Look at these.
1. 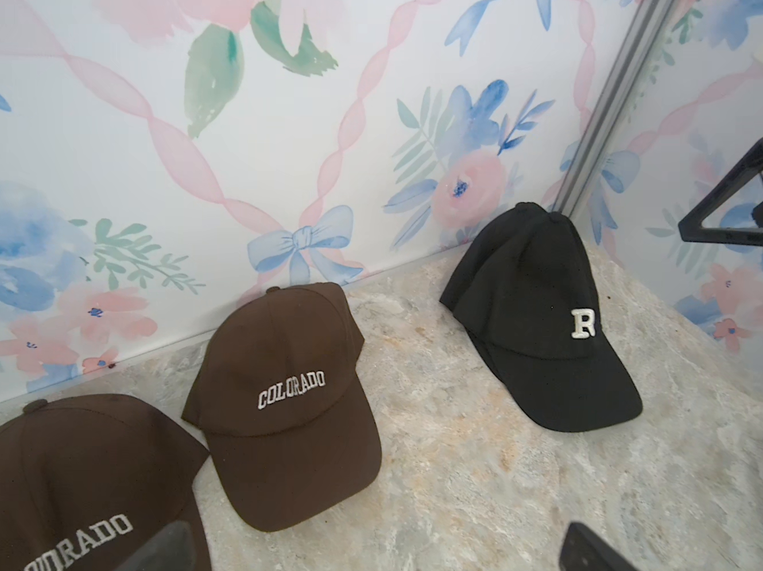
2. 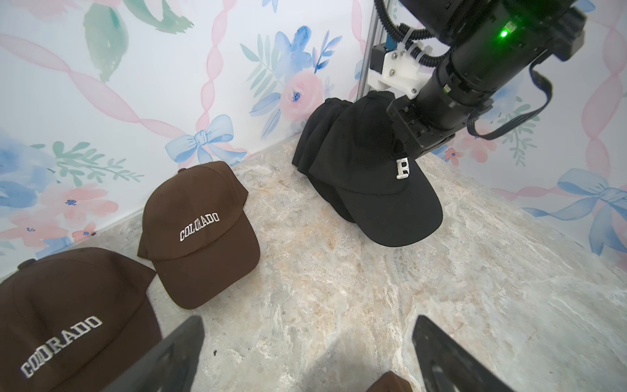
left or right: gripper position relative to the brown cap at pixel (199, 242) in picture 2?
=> right
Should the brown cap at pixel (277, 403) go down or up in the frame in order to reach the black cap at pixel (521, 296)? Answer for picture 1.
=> up
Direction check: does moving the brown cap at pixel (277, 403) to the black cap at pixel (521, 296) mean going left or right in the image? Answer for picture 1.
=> right
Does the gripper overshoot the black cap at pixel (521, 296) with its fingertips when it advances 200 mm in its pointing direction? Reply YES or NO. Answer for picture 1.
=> NO
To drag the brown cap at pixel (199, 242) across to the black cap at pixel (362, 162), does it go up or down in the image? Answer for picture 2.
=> up
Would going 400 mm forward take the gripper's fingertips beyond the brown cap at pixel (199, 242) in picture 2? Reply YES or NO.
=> YES
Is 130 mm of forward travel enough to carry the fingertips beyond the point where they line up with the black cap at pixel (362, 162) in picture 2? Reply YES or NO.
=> NO
